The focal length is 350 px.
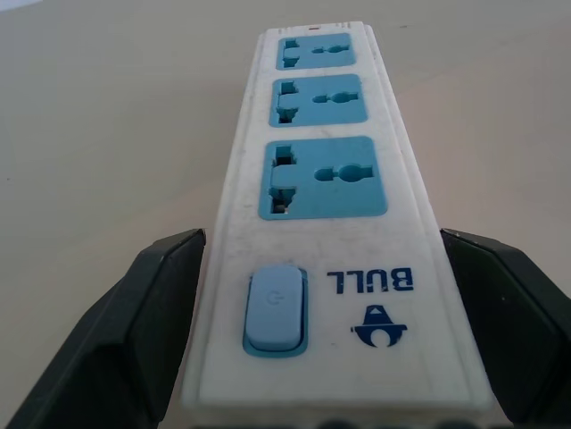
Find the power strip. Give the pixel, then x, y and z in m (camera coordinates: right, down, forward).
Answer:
(320, 178), at (0.010, -0.010, 0.098)

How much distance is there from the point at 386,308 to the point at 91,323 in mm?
54

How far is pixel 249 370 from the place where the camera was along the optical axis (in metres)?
0.06

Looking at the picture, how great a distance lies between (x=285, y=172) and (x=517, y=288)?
5.9cm

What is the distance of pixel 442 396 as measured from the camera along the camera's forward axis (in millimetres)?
58

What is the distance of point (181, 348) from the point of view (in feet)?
0.27

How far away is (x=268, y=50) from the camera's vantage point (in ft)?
0.49

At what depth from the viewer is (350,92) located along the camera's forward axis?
4.72 inches

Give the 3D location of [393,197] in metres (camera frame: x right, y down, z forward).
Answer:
(0.026, -0.004, 0.087)

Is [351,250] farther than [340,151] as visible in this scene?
No

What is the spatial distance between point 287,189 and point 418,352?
0.05m

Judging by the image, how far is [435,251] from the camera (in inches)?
2.95

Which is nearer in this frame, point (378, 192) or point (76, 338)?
point (76, 338)

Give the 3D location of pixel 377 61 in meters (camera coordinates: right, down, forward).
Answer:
(0.035, -0.059, 0.134)

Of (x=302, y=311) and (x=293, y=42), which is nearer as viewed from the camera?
(x=302, y=311)

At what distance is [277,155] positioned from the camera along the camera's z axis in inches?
4.08

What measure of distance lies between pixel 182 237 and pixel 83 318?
3.4cm

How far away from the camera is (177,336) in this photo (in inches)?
3.16
